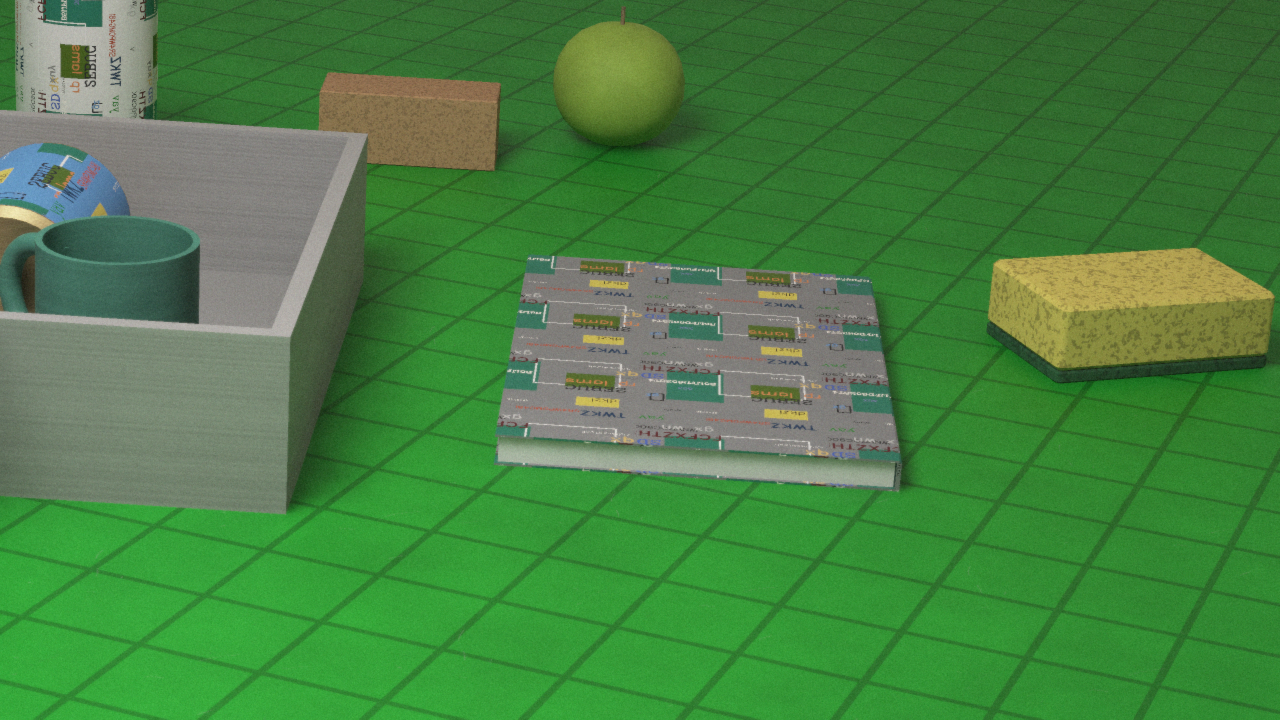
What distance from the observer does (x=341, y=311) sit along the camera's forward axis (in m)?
1.384

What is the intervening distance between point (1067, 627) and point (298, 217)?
1.605ft

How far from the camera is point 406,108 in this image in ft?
5.472

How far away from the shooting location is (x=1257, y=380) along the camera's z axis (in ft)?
4.691

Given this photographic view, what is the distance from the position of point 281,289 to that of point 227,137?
7.8 cm

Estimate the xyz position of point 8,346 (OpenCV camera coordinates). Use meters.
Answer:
(-0.247, -0.005, 1.182)

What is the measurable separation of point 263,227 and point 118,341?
0.968 feet

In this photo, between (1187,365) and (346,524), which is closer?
(346,524)

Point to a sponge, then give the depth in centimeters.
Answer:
(1129, 314), 140.8 centimeters

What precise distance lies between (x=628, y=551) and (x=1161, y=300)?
350 mm

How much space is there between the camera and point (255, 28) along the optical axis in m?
1.958

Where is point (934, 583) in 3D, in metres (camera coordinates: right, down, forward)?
(0.115, 0.087, 1.180)

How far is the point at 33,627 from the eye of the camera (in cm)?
109.1

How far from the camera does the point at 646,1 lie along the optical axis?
2.102 metres

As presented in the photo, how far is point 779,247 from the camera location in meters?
1.581

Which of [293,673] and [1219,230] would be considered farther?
[1219,230]

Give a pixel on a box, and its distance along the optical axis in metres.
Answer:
[416, 119], 1.670 metres

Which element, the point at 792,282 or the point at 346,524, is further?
the point at 792,282

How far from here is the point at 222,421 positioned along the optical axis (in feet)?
3.908
